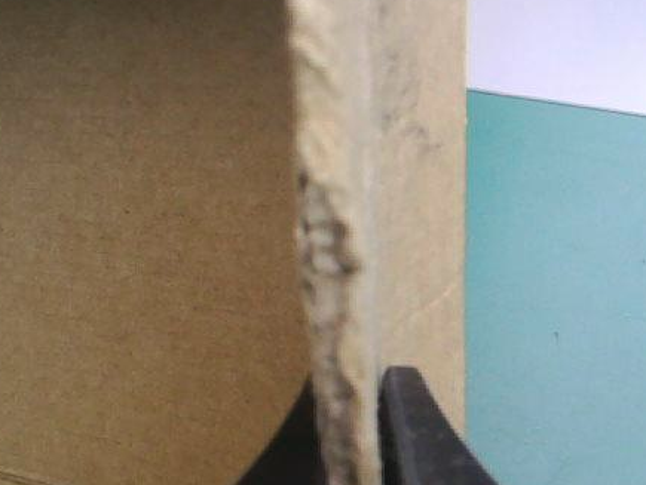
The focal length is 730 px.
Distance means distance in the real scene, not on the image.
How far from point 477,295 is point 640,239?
13.0 centimetres

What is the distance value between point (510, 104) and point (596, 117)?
0.243 feet

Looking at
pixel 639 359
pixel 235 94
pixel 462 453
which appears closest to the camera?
pixel 462 453

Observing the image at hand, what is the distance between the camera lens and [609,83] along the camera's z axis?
659 mm

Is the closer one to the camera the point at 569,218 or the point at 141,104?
the point at 141,104

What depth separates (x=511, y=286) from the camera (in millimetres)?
546

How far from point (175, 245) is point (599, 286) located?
0.41 meters

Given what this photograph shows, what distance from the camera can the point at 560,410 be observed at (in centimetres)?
49.1

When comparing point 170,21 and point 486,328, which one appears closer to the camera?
point 170,21

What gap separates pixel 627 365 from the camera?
19.56 inches

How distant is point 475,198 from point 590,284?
116 millimetres

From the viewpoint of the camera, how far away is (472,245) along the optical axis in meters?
0.57

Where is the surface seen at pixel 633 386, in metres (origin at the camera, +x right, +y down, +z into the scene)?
(0.209, 0.097, 0.489)

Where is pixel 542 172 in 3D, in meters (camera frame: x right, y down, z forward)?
(0.181, -0.058, 0.597)

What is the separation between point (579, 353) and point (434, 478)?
1.502ft

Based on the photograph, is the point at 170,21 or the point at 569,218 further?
the point at 569,218

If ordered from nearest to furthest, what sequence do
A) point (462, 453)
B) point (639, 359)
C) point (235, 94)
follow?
point (462, 453), point (235, 94), point (639, 359)

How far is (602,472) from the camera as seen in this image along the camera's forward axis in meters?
0.47

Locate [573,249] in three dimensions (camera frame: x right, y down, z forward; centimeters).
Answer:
(19.1, 0.6, 55.3)

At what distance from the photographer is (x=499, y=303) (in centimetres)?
54.2

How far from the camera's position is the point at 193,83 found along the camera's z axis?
201 millimetres

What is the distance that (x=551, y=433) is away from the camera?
0.48m

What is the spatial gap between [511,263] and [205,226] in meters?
0.40
